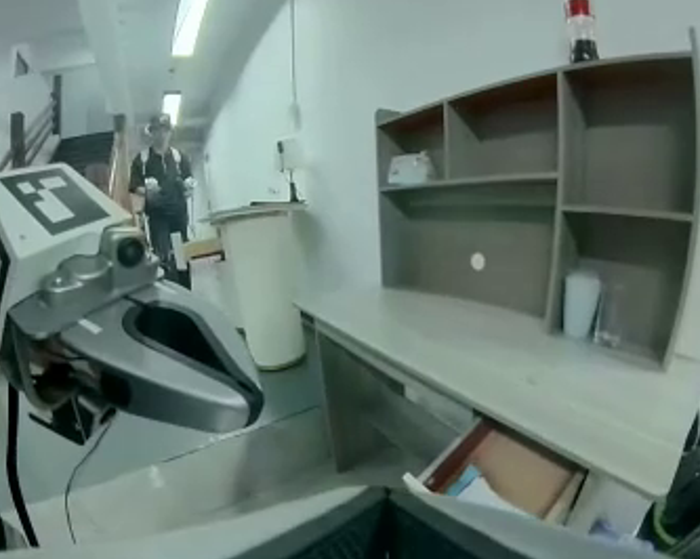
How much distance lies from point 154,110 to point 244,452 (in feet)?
15.754

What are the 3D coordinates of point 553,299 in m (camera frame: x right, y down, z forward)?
(0.436, 0.033, 0.596)

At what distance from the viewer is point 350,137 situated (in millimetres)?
1401

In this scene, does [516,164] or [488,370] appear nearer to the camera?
[488,370]

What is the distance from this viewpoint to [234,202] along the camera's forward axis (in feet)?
11.264

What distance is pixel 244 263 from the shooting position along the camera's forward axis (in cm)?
142.2

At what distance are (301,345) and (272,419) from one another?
51.6 cm

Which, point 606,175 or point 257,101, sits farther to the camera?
point 257,101

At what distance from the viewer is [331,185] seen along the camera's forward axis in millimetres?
1596

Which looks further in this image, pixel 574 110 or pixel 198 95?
pixel 198 95

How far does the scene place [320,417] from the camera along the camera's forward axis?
1143 mm

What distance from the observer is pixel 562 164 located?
1.758 ft

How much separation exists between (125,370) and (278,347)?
1399mm

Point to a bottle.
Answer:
[577, 19]

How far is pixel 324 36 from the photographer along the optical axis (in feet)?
4.836

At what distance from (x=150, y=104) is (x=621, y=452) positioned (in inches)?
208.37

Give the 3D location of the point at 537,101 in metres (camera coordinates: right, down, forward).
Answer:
(0.437, -0.451, 0.657)

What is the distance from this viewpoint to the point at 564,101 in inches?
20.27
